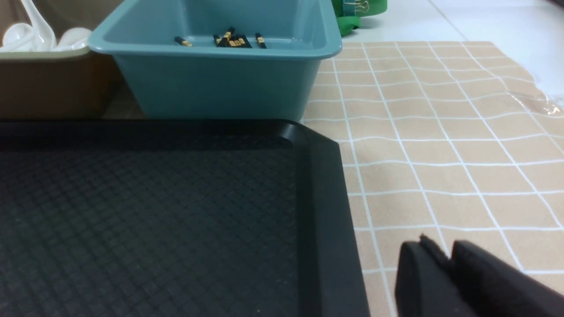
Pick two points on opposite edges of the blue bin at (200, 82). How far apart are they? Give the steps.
Real span ~ 18.0 cm
Edges: (115, 60), (320, 60)
Apparent span = 320 - 115 = 205 px
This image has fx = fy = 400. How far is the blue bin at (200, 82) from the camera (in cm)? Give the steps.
Distance = focal length * real span / apparent span = 400 * 18.0 / 205 = 35.1 cm
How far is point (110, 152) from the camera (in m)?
0.381
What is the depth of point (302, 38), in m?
0.578
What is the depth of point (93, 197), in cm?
33.1
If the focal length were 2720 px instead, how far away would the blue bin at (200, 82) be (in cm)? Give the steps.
Distance = focal length * real span / apparent span = 2720 * 18.0 / 205 = 238.8 cm
